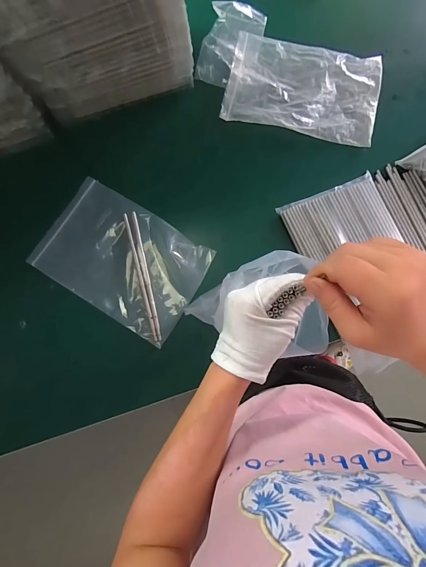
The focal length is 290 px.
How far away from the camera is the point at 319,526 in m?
0.174

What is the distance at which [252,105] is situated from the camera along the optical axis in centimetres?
56.8

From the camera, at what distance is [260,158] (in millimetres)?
559

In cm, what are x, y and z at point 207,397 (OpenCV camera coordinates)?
(-0.5, 11.1, 28.3)

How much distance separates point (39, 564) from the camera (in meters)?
1.183

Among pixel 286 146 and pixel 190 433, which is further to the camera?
pixel 286 146

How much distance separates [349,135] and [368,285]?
487mm

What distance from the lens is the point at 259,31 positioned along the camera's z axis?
1.944 ft

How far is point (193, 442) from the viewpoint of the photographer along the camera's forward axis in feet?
0.908

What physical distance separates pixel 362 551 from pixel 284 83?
26.90 inches

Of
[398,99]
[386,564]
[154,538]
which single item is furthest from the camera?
[398,99]

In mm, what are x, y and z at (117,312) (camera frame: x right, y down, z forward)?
(-168, 51, 517)

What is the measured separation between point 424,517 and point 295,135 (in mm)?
575

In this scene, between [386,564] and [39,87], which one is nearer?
[386,564]

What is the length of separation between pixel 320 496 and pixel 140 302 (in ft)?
1.309

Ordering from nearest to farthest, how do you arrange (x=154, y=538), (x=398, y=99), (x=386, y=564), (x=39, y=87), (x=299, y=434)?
(x=386, y=564)
(x=154, y=538)
(x=299, y=434)
(x=39, y=87)
(x=398, y=99)

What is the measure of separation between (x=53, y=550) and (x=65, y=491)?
215 millimetres

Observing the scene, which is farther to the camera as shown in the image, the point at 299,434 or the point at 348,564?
the point at 299,434

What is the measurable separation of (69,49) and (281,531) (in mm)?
624

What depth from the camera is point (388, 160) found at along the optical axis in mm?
549

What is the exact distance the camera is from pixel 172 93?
23.78 inches

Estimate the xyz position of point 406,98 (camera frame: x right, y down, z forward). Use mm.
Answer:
(370, -355, 565)

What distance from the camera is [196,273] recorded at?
52.6 centimetres
